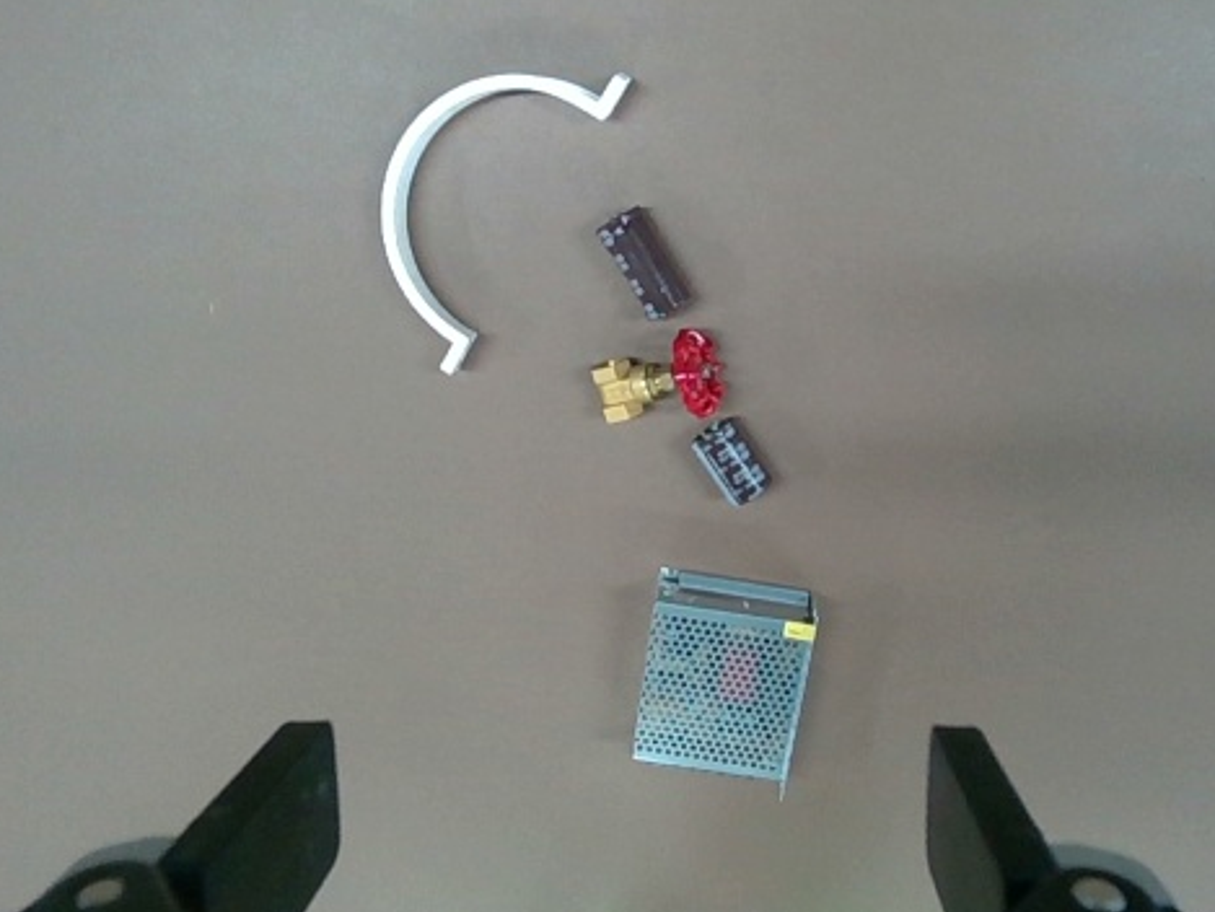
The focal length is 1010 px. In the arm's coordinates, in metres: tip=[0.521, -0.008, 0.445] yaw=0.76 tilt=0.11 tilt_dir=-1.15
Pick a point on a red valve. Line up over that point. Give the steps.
Red valve: at (700, 384)
Going straight down, the gripper lands at: (702, 372)
Gap right in the picture ~ -0.002 m
Gap up in the picture ~ -0.006 m
Picture right, in the arm's axes = (cos(yaw), sin(yaw)) = (cos(0.76), sin(0.76)) = (0.725, 0.689)
Picture up, in the arm's axes = (-sin(yaw), cos(yaw)) = (-0.689, 0.725)
Move = gap right * picture right + gap up * picture up = -0.002 * (0.725, 0.689) + (-0.006) * (-0.689, 0.725) = (0.003, -0.006) m
Goal = tip + move = (0.521, -0.008) + (0.003, -0.006) = (0.524, -0.014) m
Length of the move = sqrt(0.003**2 + (-0.006)**2) = 0.007 m
Lined up to begin with (within 0.02 m)? 0.007 < 0.02, so yes
